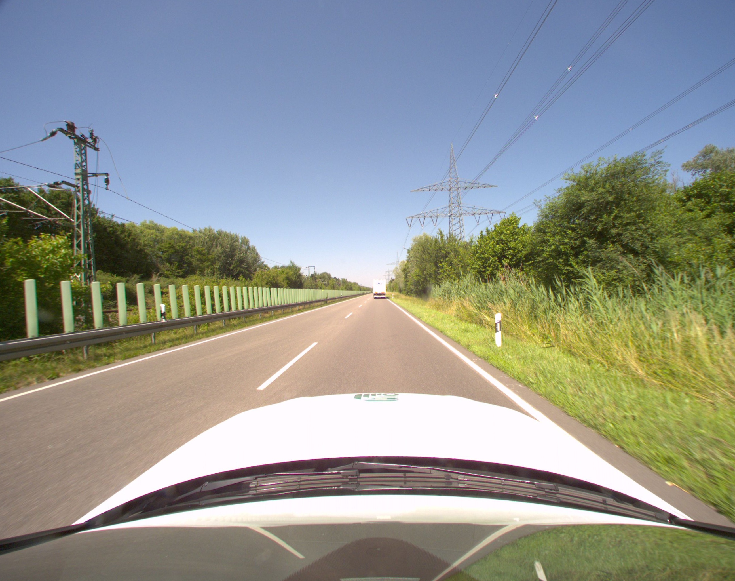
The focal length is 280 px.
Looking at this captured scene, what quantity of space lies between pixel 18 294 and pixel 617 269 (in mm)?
17709

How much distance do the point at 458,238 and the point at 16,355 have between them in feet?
94.2

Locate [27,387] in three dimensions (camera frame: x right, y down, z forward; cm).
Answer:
(-599, 169, 477)

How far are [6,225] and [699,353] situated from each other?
1553cm

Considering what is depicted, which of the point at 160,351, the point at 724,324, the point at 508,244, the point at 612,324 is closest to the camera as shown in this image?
the point at 724,324

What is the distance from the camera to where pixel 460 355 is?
20.4ft

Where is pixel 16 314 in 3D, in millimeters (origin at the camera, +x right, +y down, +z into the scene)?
(-9670, 693, 7465)

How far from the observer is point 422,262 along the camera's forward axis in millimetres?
38907

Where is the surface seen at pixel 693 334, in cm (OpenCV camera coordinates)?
(522, 74, 447)

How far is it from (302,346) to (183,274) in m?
67.1

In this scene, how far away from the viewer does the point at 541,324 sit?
8.20 m

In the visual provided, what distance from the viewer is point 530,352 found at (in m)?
6.09

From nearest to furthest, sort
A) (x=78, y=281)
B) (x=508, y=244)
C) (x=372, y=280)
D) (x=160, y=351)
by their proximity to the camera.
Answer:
(x=160, y=351), (x=78, y=281), (x=508, y=244), (x=372, y=280)

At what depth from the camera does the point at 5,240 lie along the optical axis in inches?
301

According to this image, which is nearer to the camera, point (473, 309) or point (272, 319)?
point (473, 309)

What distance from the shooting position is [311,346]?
7.62 m

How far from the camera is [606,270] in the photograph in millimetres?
8706

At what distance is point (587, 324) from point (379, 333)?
591 cm

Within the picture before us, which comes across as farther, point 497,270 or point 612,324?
point 497,270

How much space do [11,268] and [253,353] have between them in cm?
741

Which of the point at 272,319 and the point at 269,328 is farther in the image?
the point at 272,319

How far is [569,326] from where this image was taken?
24.1ft

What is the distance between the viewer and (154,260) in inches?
1936
